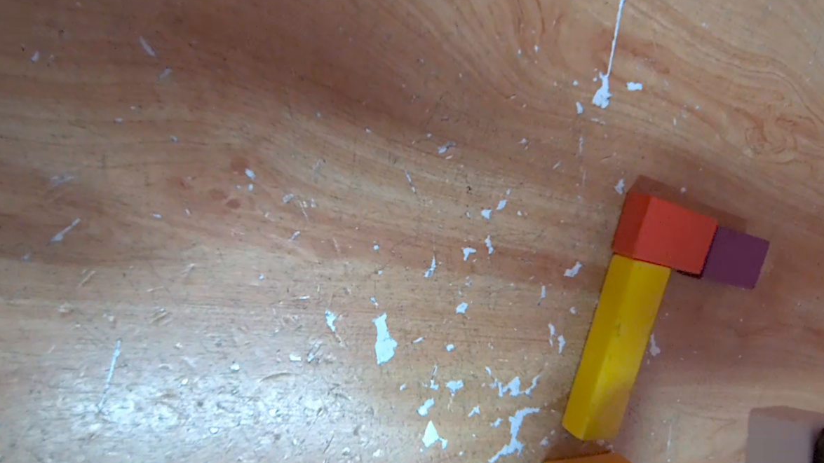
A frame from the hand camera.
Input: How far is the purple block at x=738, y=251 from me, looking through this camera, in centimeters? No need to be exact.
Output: 27cm.
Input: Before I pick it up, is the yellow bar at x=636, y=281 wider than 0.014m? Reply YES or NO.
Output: YES.
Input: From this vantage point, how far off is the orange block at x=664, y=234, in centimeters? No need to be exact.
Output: 23cm.
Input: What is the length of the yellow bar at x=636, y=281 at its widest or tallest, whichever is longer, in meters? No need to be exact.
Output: 0.09m.
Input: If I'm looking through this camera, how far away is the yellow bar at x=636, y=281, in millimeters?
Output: 232mm.
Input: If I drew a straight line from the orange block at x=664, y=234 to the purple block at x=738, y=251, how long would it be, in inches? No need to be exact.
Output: 3in.
